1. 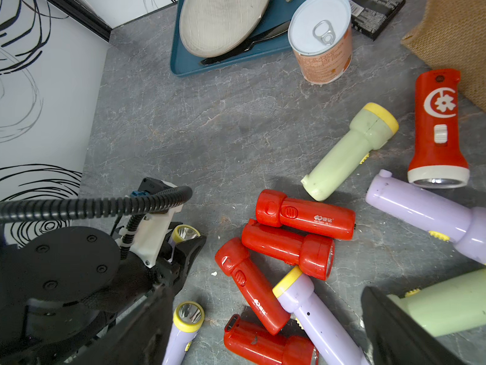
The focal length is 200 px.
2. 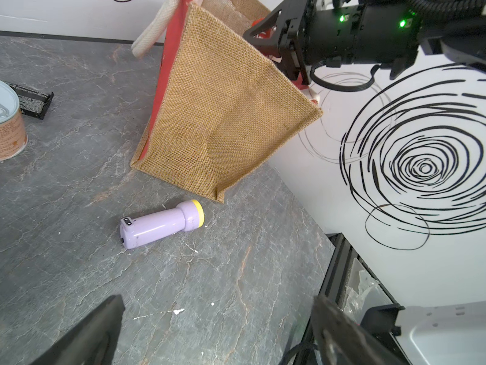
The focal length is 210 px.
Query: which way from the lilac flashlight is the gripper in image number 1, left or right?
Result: left
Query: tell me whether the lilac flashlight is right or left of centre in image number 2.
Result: left
